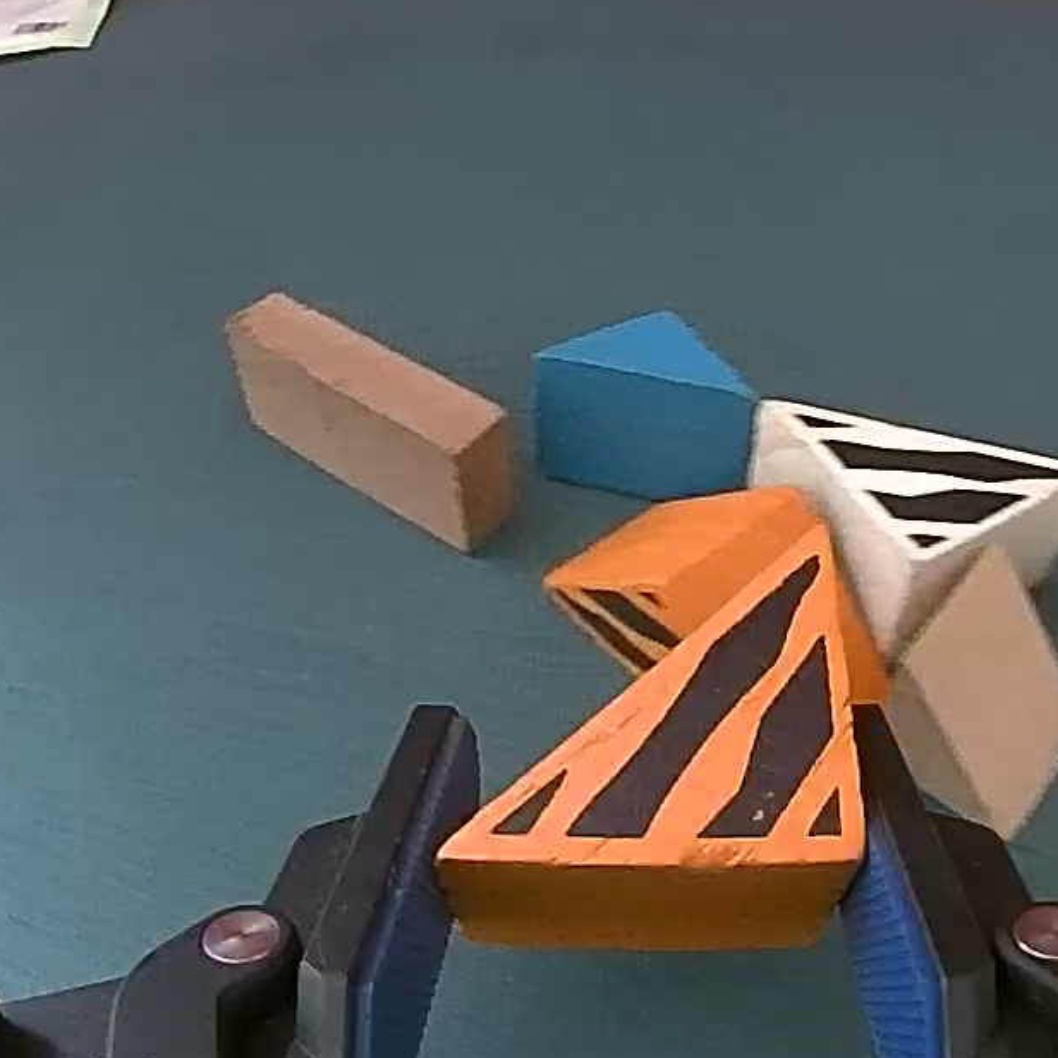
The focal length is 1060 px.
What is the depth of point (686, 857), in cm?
9.3
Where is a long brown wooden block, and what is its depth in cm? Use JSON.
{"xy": [359, 409], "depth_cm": 18.1}
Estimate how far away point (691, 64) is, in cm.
34.2
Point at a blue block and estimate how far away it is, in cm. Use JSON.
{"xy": [646, 409], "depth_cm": 18.7}
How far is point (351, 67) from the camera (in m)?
0.334
